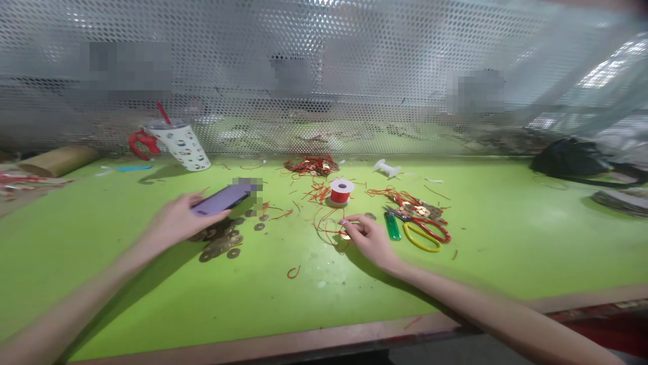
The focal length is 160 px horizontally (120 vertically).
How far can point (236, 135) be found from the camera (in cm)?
70.0

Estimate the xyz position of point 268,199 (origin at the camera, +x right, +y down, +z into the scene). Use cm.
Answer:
(-15.8, 6.2, 43.1)

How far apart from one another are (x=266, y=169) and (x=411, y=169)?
53.6 cm

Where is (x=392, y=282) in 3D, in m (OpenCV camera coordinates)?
(0.108, 0.220, 0.262)

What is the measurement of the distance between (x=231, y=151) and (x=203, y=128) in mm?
290

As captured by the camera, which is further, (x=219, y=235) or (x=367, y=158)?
(x=367, y=158)

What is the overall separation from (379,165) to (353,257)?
40.3 cm

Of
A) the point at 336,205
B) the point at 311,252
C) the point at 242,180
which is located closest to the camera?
the point at 311,252

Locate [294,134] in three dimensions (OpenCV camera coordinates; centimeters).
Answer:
(-16.7, -32.9, 82.5)

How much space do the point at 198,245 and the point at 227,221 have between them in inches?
2.89

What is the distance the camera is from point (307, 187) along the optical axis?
0.481m

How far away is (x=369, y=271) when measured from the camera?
276mm

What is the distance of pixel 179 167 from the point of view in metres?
0.527

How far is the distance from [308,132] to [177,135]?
1.777 ft

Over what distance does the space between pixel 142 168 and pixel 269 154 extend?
1.306ft

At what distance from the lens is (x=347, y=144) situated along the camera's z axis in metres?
0.878

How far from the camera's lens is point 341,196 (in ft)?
1.418

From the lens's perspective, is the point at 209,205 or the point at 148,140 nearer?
the point at 209,205

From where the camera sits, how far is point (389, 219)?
387 millimetres

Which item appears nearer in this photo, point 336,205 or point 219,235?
point 219,235

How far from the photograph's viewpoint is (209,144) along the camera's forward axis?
0.649 metres

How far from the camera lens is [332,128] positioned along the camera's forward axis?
2.787 feet

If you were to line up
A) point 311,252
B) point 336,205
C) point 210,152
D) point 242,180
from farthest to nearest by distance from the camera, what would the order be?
1. point 210,152
2. point 336,205
3. point 242,180
4. point 311,252
